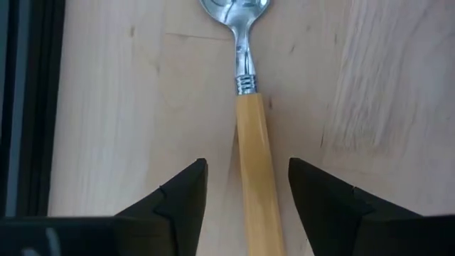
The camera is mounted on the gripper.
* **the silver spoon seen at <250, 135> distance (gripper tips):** 17 millimetres
